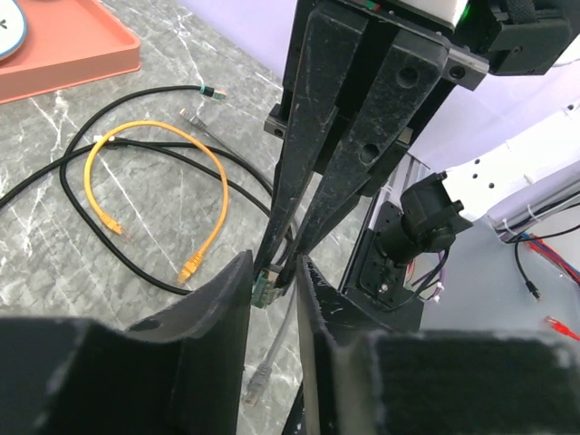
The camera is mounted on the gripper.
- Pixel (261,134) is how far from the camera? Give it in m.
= 0.583
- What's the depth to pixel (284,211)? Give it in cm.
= 16.0
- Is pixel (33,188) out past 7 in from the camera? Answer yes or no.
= Yes
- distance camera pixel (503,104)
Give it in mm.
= 625
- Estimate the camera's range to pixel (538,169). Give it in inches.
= 15.3
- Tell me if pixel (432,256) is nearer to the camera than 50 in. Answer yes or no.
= Yes
